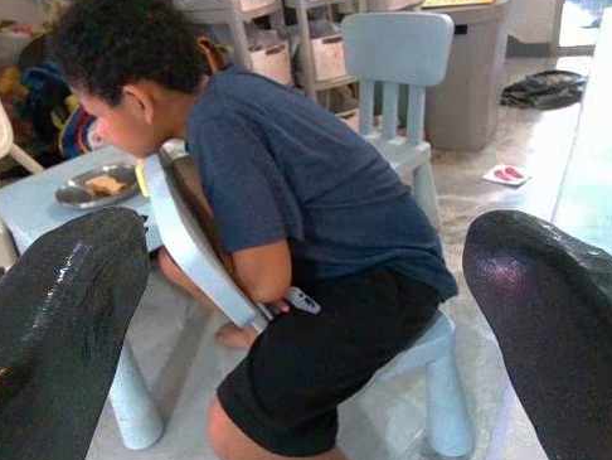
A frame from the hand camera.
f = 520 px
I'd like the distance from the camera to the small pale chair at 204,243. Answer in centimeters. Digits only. 61.0
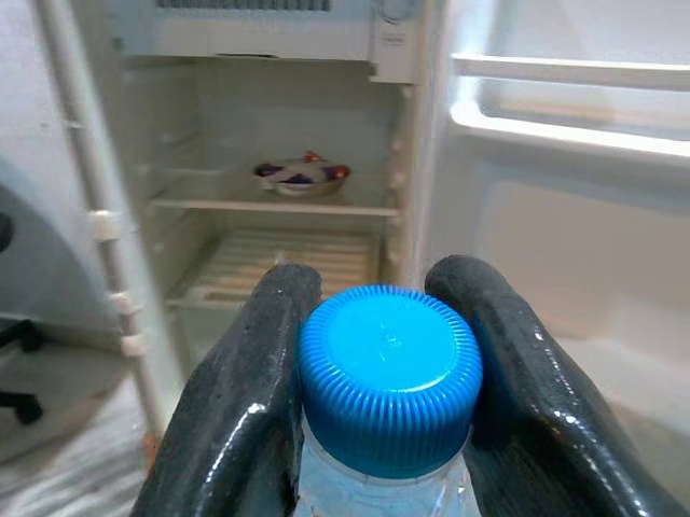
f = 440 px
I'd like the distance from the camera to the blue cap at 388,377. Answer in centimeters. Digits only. 6.4
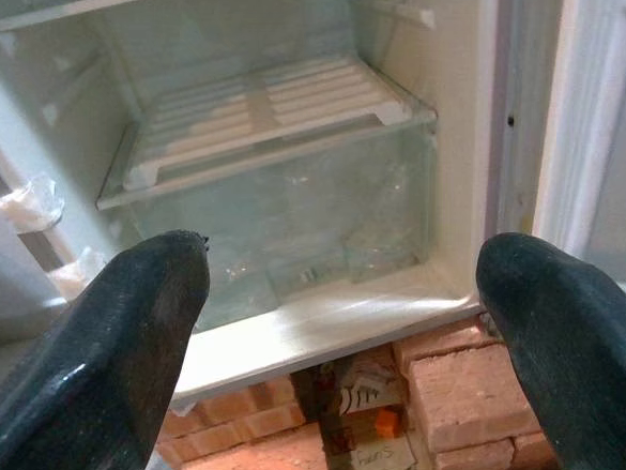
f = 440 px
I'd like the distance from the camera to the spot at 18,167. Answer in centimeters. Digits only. 34.7
